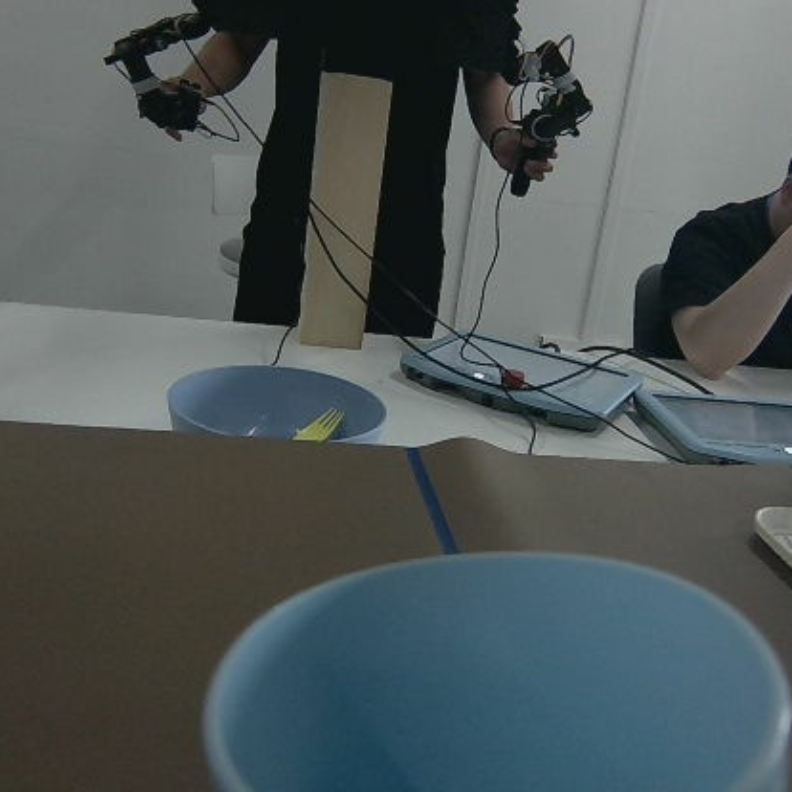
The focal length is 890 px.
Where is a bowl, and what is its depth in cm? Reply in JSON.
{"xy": [259, 400], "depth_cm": 86.8}
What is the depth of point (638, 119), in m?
2.652
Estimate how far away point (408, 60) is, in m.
1.275
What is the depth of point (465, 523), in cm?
60.5
